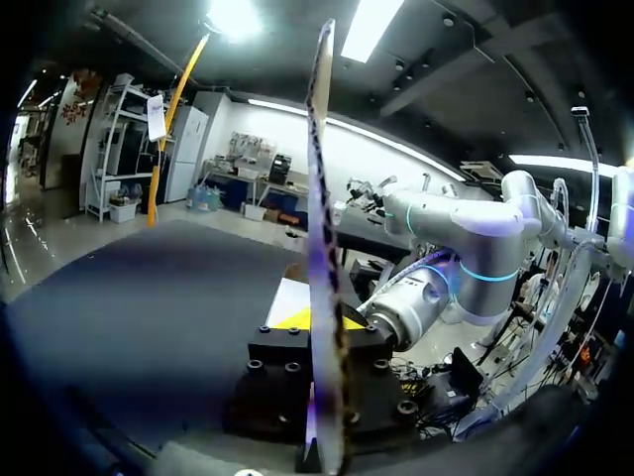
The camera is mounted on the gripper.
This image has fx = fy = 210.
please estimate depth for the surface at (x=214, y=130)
12.9 ft
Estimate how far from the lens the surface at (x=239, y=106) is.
14.0 ft
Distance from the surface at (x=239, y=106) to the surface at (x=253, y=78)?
2.8 ft
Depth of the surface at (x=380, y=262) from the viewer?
8.0 ft
